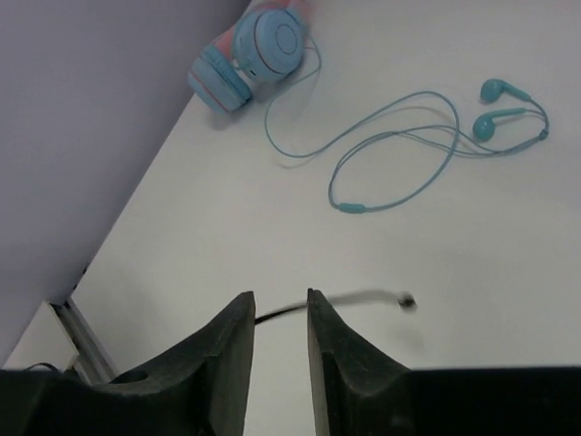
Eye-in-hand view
the pink-and-blue cat-ear headphones at (264, 43) approach depth from the gripper tips (cm) = 38
the pink-and-blue cat-ear headphones at (264, 43) horizontal side vs hand = left
